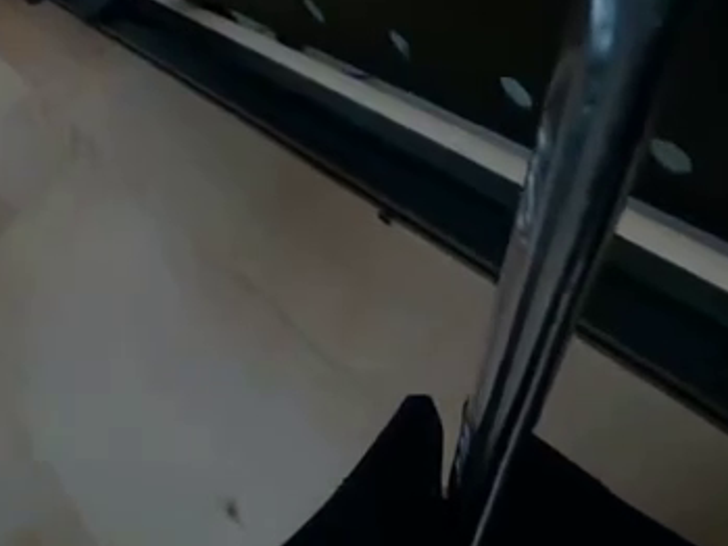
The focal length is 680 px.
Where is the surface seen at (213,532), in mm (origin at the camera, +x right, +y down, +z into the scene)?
(-42, 73, 187)

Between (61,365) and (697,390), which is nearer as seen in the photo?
(697,390)

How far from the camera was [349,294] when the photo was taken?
8.08 inches

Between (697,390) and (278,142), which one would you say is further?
(278,142)

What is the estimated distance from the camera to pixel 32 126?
1.142 feet

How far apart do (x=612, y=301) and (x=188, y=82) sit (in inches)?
8.27

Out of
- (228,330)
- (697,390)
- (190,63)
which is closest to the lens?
(697,390)

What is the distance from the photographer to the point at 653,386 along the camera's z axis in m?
0.15

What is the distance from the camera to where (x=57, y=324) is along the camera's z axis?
263 millimetres

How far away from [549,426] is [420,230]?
72 mm

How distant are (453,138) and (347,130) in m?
0.04

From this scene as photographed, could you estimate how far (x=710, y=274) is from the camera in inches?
5.71

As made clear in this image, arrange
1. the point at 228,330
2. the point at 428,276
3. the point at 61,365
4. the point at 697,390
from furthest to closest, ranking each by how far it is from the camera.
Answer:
the point at 61,365, the point at 228,330, the point at 428,276, the point at 697,390

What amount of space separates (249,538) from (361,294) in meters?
0.08

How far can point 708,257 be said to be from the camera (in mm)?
146

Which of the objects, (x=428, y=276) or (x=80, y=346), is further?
(x=80, y=346)

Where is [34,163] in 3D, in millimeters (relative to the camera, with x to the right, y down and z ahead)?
(-158, -52, 330)

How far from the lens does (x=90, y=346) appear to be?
0.815 ft

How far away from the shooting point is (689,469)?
0.14 m

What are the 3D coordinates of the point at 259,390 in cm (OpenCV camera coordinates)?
(-3.1, 3.6, 20.4)

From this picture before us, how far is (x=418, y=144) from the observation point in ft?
0.66

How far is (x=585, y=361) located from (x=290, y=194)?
4.73 inches

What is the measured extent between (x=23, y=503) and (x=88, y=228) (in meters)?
0.11
